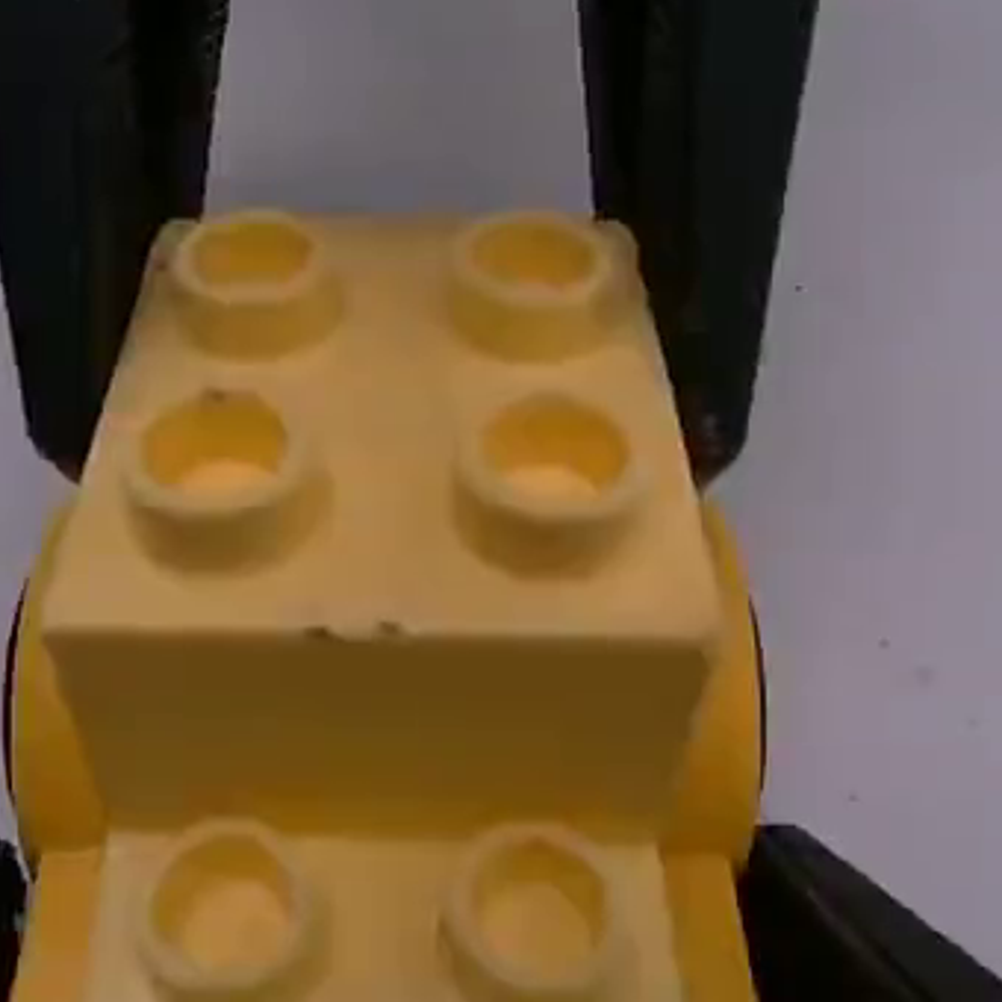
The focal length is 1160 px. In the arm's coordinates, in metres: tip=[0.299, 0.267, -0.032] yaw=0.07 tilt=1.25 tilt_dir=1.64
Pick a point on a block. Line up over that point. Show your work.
Block: pixel (387, 417)
Where the gripper would land: (383, 897)
Offset right in the image ~ 0.000 m
Offset up in the image ~ 0.007 m
Image right, in the arm's axes = (cos(yaw), sin(yaw)) = (cos(0.07), sin(0.07)) = (0.998, 0.070)
Image up, in the arm's axes = (-sin(yaw), cos(yaw)) = (-0.070, 0.998)
Move = offset right * image right + offset up * image up = 0.000 * (0.998, 0.070) + 0.007 * (-0.070, 0.998) = (0.000, 0.007) m
Goal = tip + move = (0.299, 0.267) + (0.000, 0.007) = (0.299, 0.274) m
Length of the move = sqrt(0.000**2 + 0.007**2) = 0.007 m
Lined up before moving (within 0.02 m)? 0.007 < 0.02, so yes
